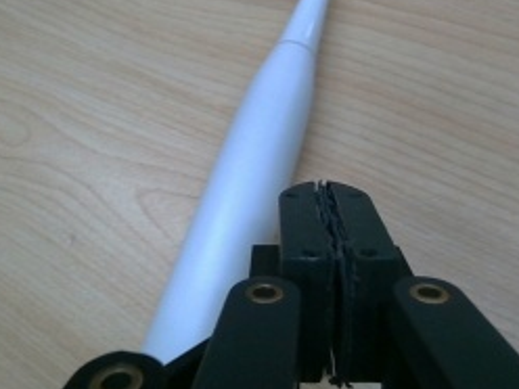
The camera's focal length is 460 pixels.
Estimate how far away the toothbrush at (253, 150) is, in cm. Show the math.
True size: about 2.5 cm
Edge pixels: (223, 138), (294, 166)
Size in the image = sqrt((294 - 223)^2 + (166 - 138)^2) = 76 px
Distance from the camera = focal length * true size / size in the image = 460 * 2.5 / 76 = 15.1 cm
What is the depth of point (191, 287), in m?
0.126
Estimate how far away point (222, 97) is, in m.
0.175
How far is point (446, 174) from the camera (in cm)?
15.4
